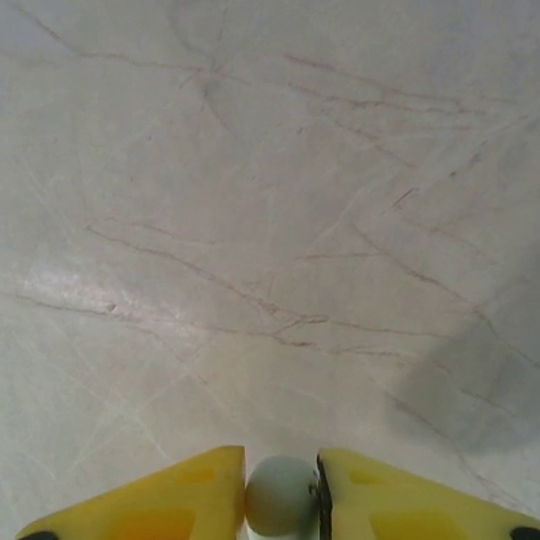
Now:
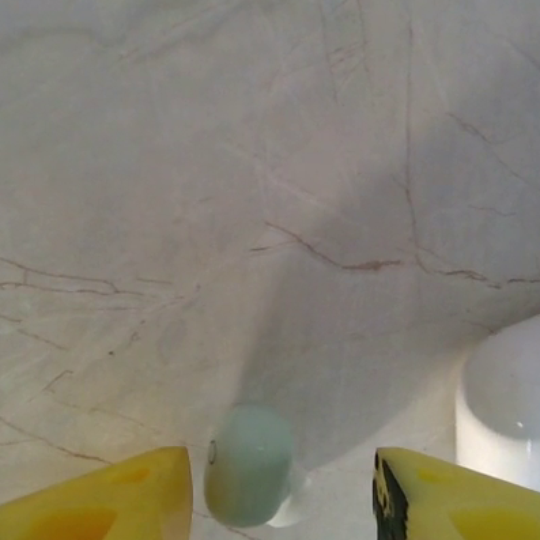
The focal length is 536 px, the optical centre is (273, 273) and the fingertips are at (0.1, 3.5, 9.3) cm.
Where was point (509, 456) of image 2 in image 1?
out of view
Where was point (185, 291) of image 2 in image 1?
[529, 111]
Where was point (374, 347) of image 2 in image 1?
out of view
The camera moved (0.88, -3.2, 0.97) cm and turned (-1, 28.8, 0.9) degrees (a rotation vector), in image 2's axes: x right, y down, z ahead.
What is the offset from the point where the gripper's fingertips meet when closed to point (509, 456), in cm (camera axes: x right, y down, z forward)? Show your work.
In image 1: out of view, so can't triangulate
Depth ≈ 10.6 cm
Right of the camera = (x − centre x) × depth / focal length = (509 − 273) × 10.6 / 536 = 4.7 cm
Down from the camera = (y − centre y) × depth / focal length = (456 − 273) × 10.6 / 536 = 3.6 cm
Offset = (right, down, depth) − fingertips = (4.7, 3.6, 10.6) − (0.1, 3.5, 9.3) = (4.6, 0.1, 1.3) cm
Between the fingers? maybe
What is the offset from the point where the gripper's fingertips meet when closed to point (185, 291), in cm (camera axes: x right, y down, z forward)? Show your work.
In image 1: (529, 111)
Lens distortion: small
Corrected for the turn = (529, 111) rotated by (1, -28.8, -0.9) degrees = (241, 115)
Disparity in y = 115 − 291 = -176 px
Pixels from centre = 115 − 273 = -158 px
Depth = (focal length × move down − pixels from centre × move ahead) / disparity = (536 × (-3.2) − (-158) × 0.97) / (-176) = (-1715.2 − (-153.26)) / (-176) = -1561.94 / (-176) = 8.9 cm
Right of the camera = (x − centre x) × depth / focal length = (185 − 273) × 8.9 / 536 = -1.5 cm
Down from the camera = (y − centre y) × depth / focal length = (291 − 273) × 8.9 / 536 = 0.3 cm
Offset = (right, down, depth) − fingertips = (-1.5, 0.3, 8.9) − (0.1, 3.5, 9.3) = (-1.6, -3.2, -0.4) cm
Between the fingers? no
